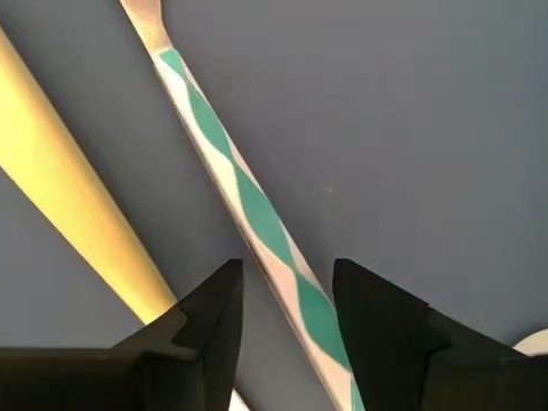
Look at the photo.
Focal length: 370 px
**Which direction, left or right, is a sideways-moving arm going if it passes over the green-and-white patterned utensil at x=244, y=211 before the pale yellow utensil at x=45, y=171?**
left

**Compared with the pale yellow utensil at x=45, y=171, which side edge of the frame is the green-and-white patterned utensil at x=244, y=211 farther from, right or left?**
left

